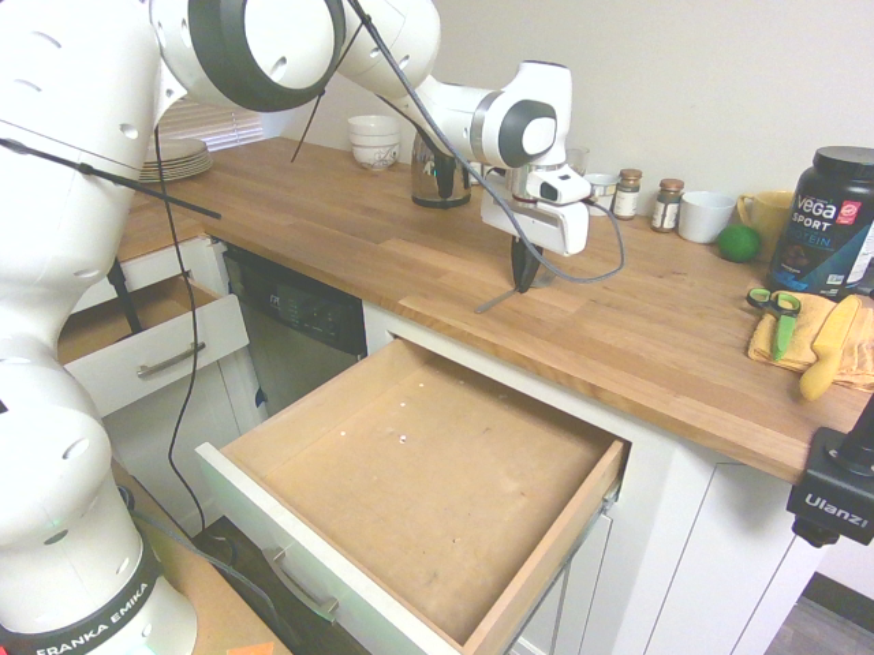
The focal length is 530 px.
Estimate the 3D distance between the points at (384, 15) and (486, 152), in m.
0.26
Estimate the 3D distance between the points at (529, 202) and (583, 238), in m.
0.10
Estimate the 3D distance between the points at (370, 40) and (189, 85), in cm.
16.1
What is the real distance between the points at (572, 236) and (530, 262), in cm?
10.7
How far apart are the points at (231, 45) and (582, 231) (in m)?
0.55
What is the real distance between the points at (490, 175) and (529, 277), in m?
0.18
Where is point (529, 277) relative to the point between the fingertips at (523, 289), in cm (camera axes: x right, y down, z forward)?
0.4, -1.8, -2.8
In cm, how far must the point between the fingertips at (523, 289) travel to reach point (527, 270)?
4.7
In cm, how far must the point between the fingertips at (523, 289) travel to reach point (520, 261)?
5.6
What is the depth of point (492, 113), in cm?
66.3
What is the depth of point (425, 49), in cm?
50.1
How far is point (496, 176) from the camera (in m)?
0.86
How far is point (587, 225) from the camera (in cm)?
77.3
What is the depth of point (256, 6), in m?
0.33
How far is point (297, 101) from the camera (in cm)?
37.5
